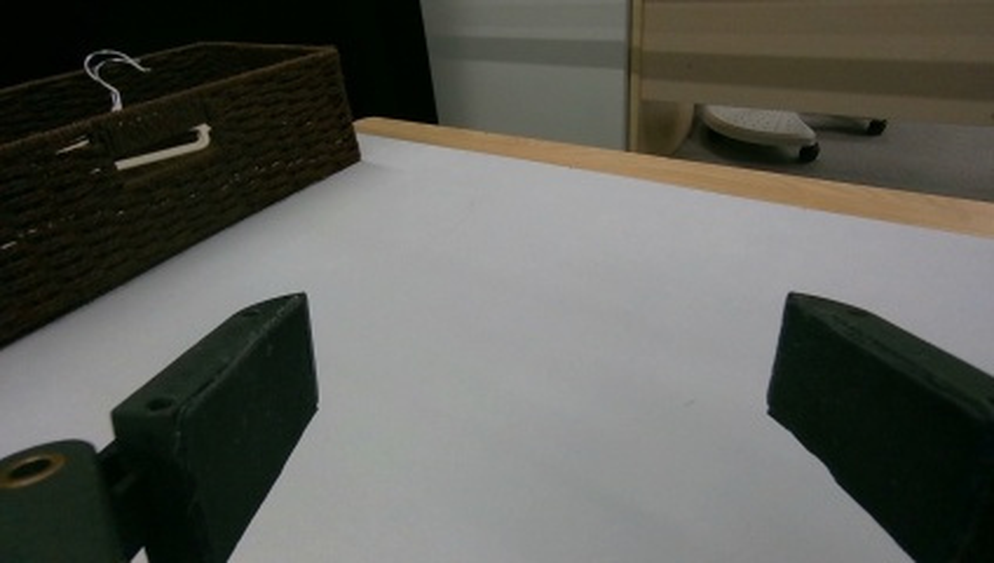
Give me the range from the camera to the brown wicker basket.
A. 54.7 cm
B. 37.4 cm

B. 37.4 cm

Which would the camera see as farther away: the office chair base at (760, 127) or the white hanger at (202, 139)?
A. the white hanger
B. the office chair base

B. the office chair base

